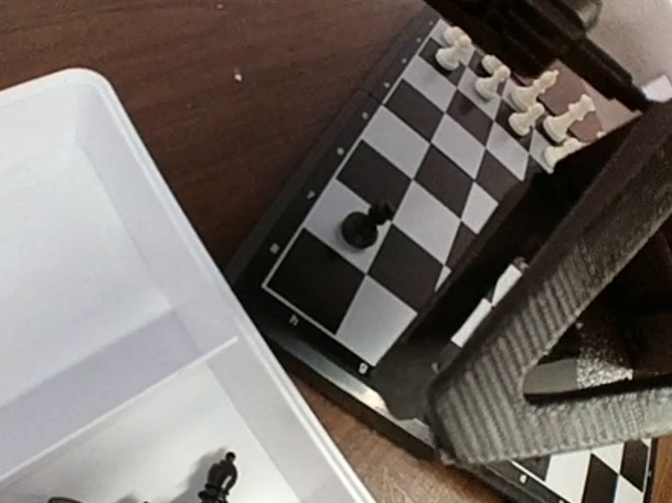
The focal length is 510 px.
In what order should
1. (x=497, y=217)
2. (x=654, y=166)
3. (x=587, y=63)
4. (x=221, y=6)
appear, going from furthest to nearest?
(x=221, y=6) → (x=497, y=217) → (x=587, y=63) → (x=654, y=166)

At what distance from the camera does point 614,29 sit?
108mm

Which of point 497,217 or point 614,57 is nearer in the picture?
point 614,57

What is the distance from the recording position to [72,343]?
15.2 centimetres

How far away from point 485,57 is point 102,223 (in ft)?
0.907

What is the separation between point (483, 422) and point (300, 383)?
0.122 meters

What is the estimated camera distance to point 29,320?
14.7 cm

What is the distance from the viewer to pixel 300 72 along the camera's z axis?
0.863 feet

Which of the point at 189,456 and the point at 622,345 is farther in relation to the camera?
the point at 189,456

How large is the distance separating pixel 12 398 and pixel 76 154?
0.093 meters

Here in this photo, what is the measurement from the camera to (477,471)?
0.640ft

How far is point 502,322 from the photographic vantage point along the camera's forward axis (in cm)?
7.8

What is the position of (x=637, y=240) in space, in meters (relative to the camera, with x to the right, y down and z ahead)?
(0.050, -0.002, 0.075)

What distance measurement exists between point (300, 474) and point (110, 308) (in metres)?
0.085

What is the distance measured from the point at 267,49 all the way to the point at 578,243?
8.80 inches

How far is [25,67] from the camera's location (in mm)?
184

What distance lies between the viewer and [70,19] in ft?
0.676

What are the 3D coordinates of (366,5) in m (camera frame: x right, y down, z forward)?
(0.022, -0.169, 0.325)

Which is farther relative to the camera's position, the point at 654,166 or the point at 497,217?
the point at 497,217

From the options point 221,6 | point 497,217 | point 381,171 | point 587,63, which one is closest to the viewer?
point 587,63

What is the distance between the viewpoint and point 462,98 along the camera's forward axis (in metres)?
0.300

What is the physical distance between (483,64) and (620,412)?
304mm

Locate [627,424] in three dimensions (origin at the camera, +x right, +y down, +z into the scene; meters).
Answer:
(0.051, 0.029, 0.076)
